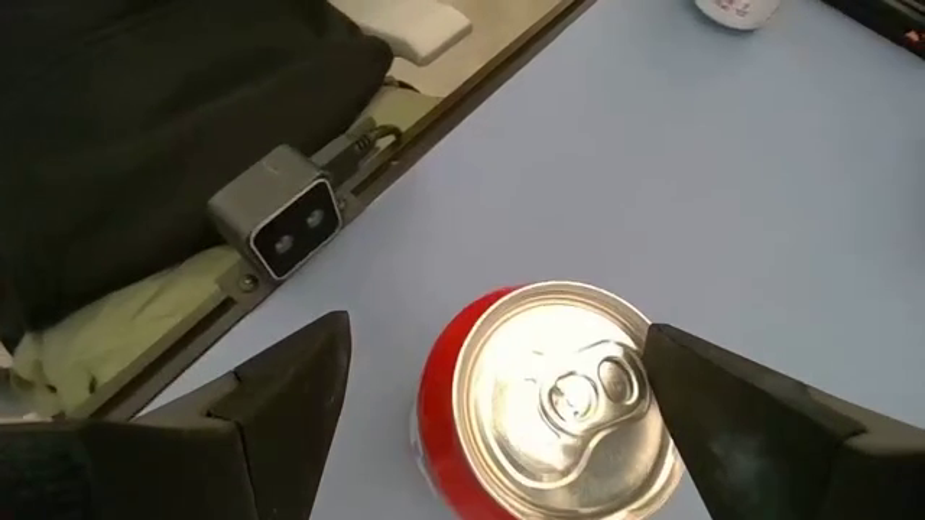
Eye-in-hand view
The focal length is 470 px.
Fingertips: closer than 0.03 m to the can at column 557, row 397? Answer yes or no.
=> Yes
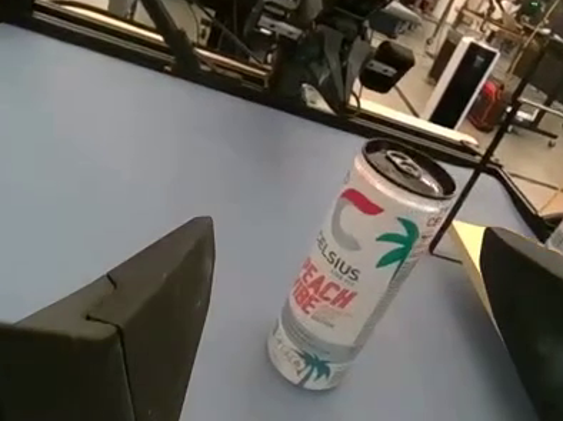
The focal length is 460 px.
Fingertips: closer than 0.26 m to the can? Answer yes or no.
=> Yes
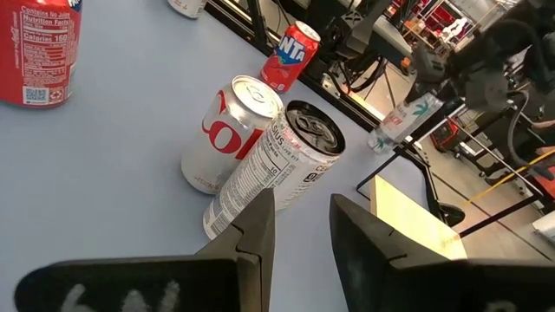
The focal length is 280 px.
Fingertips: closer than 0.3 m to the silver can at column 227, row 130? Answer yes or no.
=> Yes
